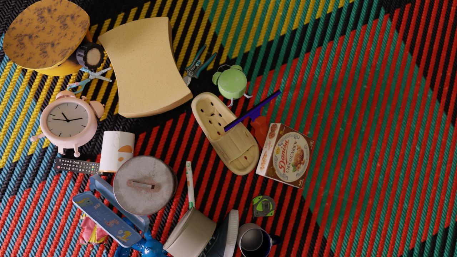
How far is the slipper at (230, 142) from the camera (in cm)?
89.8
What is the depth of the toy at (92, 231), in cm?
85.2
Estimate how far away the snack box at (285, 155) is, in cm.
88.6
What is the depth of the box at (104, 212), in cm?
81.5
